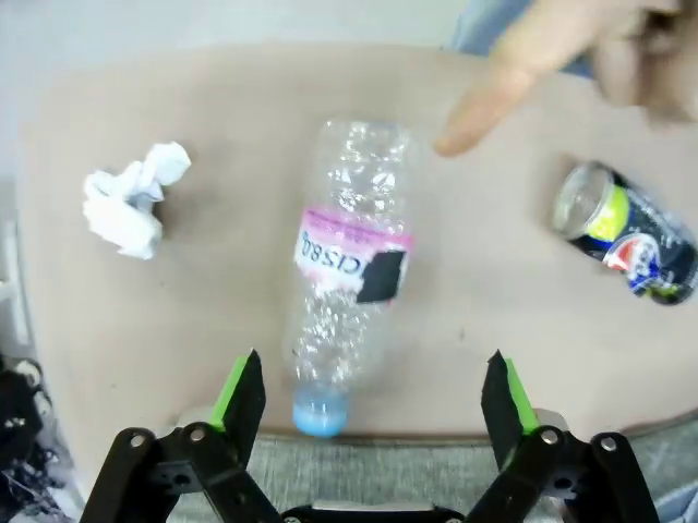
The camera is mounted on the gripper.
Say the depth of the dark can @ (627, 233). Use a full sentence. In this image, the depth of the dark can @ (627, 233) is roughly 18.3 cm.
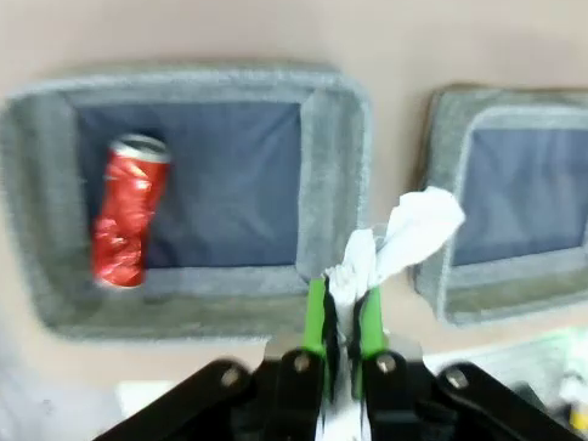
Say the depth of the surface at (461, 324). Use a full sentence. In this image, the depth of the surface at (461, 324) is roughly 40.6 cm.
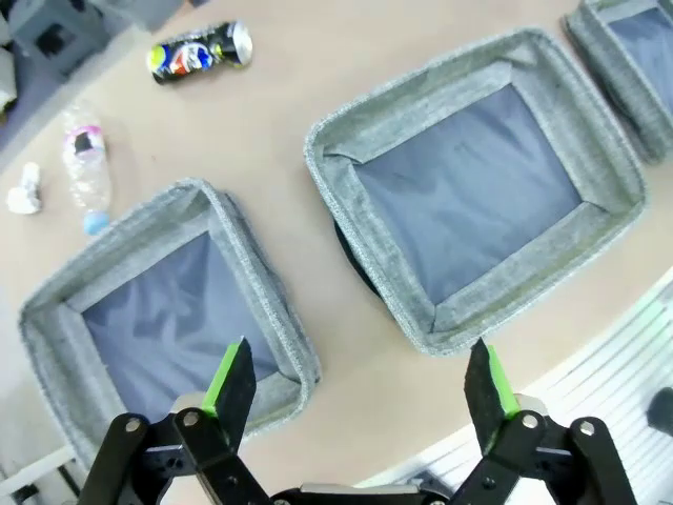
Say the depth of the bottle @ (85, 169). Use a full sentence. In this image, the depth of the bottle @ (85, 169) is roughly 35.2 cm.
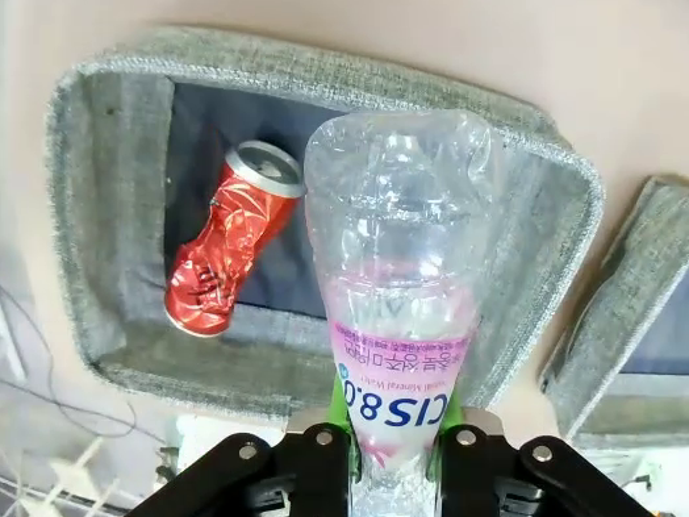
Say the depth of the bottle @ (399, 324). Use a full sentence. In this image, the depth of the bottle @ (399, 324) is roughly 10.5 cm.
